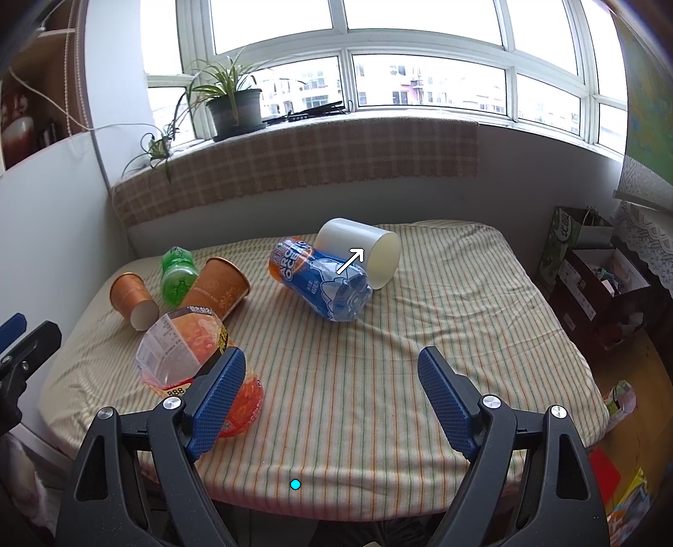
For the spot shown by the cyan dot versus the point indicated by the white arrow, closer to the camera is the spot shown by the cyan dot.
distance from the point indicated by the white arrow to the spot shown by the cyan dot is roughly 238 mm
